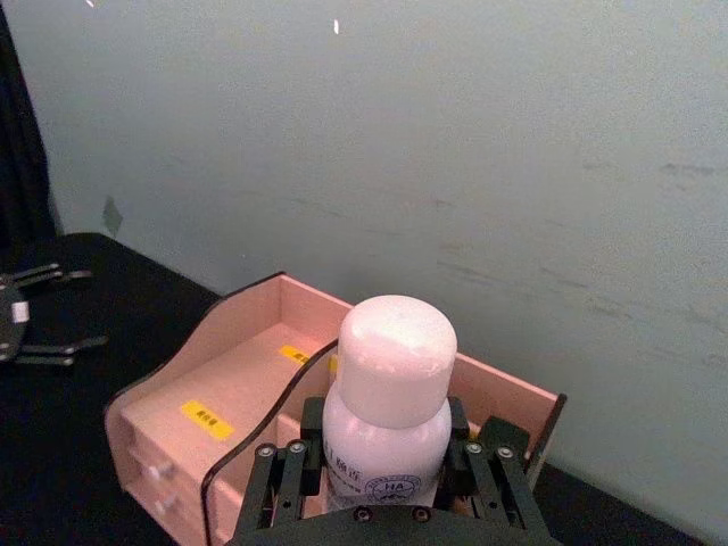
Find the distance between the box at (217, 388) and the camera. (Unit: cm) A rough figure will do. 37 centimetres
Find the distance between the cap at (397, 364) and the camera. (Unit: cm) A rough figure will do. 12 centimetres
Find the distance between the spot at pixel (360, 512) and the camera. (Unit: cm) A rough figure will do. 10 centimetres
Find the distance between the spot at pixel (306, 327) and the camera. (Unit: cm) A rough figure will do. 44 centimetres
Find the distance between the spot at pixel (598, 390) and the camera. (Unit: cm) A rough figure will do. 39 centimetres
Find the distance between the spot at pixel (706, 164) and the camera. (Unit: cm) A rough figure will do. 30 centimetres
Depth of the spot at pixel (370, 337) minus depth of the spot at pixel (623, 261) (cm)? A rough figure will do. -23 centimetres
